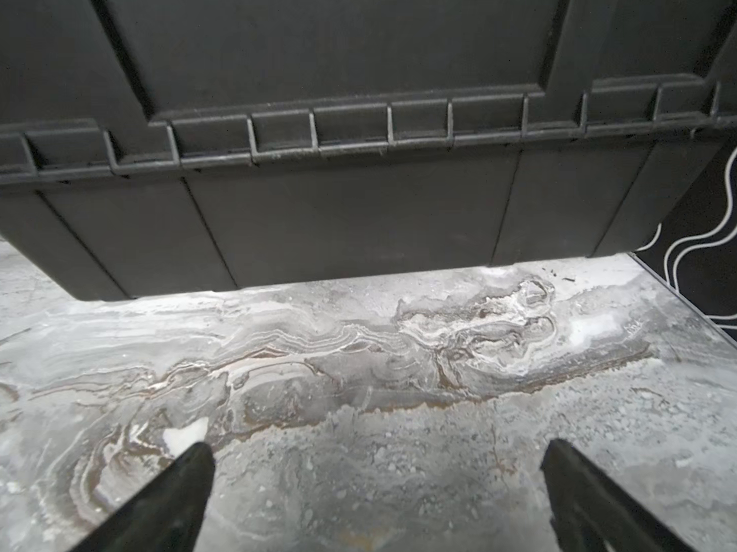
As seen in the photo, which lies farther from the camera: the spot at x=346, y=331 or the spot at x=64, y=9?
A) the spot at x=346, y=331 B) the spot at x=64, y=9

A) the spot at x=346, y=331

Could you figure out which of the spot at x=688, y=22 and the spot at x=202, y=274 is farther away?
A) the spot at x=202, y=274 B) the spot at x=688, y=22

A) the spot at x=202, y=274

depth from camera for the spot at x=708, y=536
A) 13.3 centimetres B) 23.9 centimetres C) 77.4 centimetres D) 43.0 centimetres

A) 13.3 centimetres

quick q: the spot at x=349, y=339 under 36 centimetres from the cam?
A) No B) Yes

B) Yes

